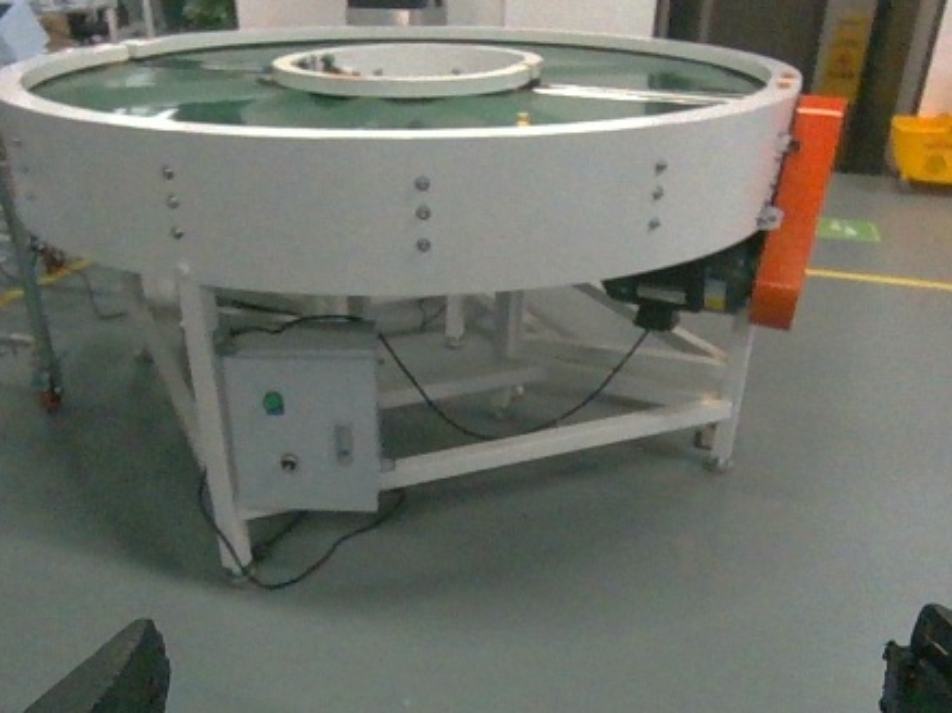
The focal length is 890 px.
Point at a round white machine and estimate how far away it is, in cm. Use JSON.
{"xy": [420, 179], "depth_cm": 127.1}
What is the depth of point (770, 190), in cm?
166.0
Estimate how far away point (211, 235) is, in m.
1.340
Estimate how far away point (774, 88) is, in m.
1.687
